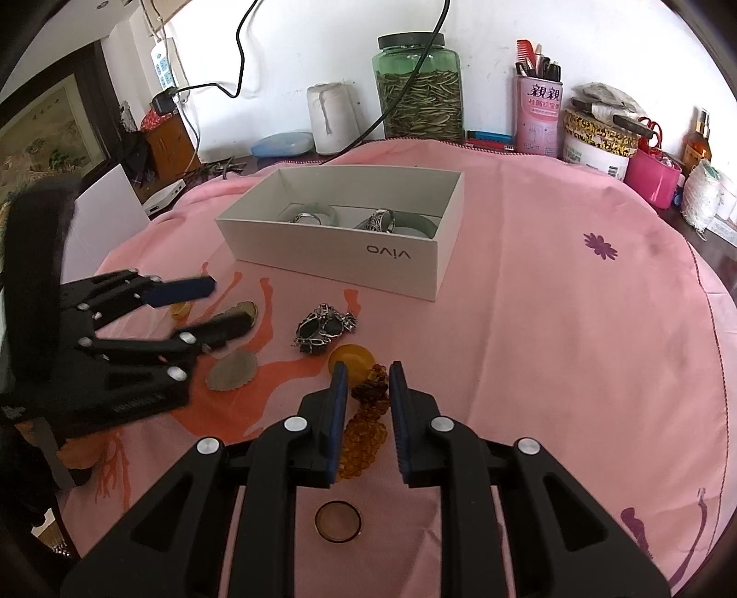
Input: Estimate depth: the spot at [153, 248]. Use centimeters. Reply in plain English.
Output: Roughly 31.0 cm.
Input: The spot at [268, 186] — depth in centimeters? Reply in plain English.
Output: 25.3 cm or so.
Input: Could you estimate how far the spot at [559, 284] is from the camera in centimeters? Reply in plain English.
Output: It's roughly 15.9 cm from the lens.
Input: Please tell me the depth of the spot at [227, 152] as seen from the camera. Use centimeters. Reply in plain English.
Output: Roughly 54.4 cm from the viewpoint.
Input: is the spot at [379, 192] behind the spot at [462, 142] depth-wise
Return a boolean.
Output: false
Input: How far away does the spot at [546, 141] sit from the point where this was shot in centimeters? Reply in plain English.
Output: 25.8 cm or so.
